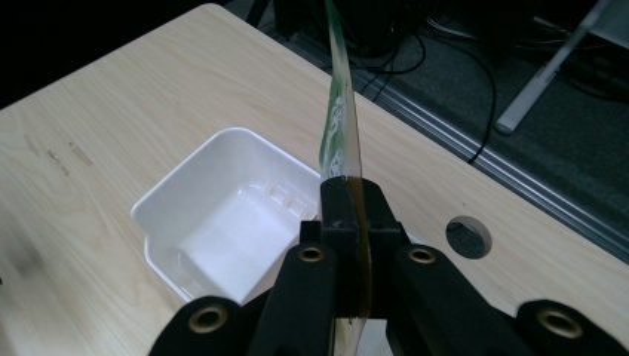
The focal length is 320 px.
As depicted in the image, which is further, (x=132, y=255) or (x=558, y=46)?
(x=558, y=46)

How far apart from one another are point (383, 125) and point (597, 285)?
0.284 metres

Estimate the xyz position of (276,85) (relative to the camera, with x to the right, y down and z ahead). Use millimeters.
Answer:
(-52, -134, 459)

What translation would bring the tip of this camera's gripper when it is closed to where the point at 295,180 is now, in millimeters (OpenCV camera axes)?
(-26, -7, 203)

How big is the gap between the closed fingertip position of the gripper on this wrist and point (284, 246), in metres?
0.237

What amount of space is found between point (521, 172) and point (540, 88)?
422mm

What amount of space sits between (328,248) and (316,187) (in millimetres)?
224

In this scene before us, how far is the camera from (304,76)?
0.469m

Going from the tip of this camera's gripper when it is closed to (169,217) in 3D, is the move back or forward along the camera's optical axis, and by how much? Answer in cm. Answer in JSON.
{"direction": "forward", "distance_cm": 18.7}

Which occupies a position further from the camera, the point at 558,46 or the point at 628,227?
the point at 558,46

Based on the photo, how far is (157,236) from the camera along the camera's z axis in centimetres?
29.9

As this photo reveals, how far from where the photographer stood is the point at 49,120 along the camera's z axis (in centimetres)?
41.9

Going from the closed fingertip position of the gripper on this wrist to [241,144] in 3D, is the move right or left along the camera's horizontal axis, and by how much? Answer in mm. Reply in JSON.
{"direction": "left", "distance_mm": 81}

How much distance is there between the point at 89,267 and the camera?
0.326m

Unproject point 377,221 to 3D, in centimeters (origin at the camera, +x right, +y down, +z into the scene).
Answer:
(1.7, 1.1, 8.3)

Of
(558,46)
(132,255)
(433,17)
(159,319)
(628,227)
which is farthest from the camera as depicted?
(433,17)

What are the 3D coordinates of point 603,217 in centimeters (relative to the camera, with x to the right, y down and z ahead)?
(101.4, 13.4, 111.9)

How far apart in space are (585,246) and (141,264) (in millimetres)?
471

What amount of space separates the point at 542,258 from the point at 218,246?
1.121 ft

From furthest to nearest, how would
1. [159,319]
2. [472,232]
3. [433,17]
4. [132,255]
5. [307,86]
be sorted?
[433,17] > [307,86] > [472,232] > [132,255] > [159,319]

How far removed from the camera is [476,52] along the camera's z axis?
1.529 m

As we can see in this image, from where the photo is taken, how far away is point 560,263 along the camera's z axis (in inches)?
13.22

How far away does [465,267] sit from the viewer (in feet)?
1.089

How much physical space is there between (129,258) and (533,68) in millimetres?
1764

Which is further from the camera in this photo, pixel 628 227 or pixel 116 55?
pixel 628 227

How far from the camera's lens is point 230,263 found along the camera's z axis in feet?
1.082

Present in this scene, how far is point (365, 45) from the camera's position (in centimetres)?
146.4
